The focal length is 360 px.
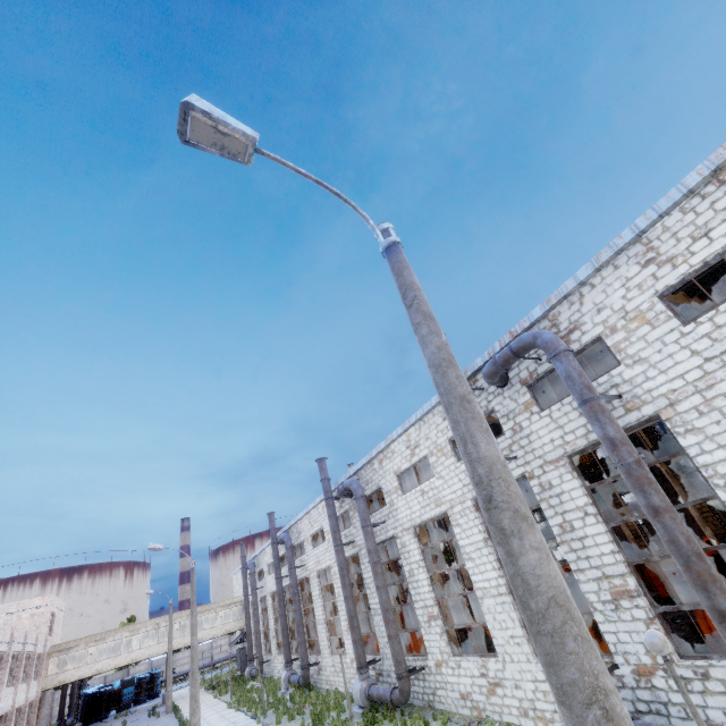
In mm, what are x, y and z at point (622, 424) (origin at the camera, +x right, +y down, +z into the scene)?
(7079, 1688, 9914)

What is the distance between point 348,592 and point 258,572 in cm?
2565

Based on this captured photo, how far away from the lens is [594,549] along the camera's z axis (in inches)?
408

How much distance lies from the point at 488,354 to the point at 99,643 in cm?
5104

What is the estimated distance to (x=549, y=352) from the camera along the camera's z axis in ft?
34.4

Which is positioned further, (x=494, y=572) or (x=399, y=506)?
(x=399, y=506)

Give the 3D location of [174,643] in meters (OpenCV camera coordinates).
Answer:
(-21.40, 31.81, 41.12)

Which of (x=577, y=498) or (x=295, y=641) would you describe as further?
(x=295, y=641)

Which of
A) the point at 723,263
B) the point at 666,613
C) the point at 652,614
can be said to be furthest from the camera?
the point at 666,613

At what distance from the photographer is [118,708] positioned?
42.7 meters

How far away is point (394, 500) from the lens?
744 inches

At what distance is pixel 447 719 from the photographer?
550 inches

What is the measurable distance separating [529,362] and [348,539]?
1668cm

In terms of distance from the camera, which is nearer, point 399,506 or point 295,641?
point 399,506

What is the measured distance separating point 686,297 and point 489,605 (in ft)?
44.8

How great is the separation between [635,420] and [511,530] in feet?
30.2

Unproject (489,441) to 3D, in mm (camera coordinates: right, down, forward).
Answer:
(1089, 679, 3125)

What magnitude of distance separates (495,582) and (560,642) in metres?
13.0

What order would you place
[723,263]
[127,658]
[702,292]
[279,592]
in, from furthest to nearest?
[127,658], [279,592], [702,292], [723,263]

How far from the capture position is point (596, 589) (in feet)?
33.8

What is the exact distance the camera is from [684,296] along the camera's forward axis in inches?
535

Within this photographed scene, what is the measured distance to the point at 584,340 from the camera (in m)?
10.9

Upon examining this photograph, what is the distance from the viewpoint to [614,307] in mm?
10211
